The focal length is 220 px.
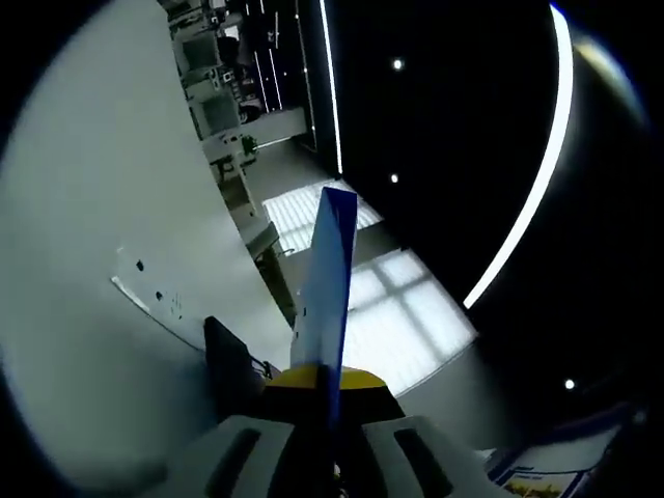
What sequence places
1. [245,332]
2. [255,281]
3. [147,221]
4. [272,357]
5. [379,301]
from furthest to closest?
[379,301] → [255,281] → [272,357] → [245,332] → [147,221]

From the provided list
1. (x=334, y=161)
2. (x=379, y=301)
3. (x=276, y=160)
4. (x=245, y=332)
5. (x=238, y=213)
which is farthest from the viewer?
(x=276, y=160)

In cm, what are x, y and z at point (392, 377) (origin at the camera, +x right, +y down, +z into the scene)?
(68.1, 121.9, 207.4)

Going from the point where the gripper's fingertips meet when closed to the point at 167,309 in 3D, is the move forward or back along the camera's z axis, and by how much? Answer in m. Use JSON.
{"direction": "forward", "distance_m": 0.040}

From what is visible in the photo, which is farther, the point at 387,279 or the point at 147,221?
the point at 387,279

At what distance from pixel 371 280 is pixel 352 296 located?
0.35 m

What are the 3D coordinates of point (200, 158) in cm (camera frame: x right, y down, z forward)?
(-35.3, -29.0, 47.6)

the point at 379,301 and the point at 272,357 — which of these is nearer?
the point at 272,357

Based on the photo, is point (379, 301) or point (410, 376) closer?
point (410, 376)

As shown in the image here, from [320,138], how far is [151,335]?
5.83m

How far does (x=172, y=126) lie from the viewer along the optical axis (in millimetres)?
278

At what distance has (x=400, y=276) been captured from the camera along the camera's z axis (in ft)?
9.49

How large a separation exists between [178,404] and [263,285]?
2.823ft

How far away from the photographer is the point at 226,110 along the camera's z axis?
5.284 feet

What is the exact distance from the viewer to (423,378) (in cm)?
200.7

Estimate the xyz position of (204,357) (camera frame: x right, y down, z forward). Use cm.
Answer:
(-13.4, 10.1, 19.3)

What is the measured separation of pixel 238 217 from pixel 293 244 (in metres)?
1.01

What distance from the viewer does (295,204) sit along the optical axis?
14.000ft

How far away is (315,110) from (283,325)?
204.73 inches

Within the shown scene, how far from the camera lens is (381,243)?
3320 millimetres

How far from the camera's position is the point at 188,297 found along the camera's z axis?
22.1 centimetres

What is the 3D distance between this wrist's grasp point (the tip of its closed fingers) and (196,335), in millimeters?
164

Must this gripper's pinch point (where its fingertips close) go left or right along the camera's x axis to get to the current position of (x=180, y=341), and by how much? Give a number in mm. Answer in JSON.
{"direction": "left", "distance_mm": 137}

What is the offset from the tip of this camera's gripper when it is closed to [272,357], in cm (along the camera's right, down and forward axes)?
(-14.6, 19.3, 39.9)

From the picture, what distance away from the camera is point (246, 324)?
1.410 ft

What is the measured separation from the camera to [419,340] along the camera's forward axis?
7.538ft

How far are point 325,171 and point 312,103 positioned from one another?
5.969 ft
